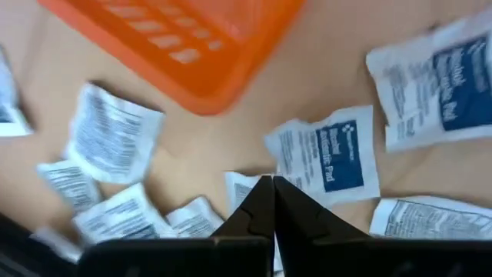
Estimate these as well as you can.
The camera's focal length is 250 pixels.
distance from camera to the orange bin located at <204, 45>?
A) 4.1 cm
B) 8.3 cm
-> B
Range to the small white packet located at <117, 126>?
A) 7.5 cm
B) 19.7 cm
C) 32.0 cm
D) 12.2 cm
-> D
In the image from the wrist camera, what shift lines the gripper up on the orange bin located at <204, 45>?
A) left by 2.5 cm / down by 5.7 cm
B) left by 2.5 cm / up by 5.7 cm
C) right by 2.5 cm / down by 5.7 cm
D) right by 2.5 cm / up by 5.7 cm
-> B
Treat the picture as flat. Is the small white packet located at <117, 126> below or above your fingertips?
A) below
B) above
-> B
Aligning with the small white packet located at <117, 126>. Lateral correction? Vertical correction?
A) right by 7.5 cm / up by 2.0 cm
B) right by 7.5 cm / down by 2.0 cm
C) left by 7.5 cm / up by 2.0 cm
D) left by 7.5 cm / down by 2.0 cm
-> C
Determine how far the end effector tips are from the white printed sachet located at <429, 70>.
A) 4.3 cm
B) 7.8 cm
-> B
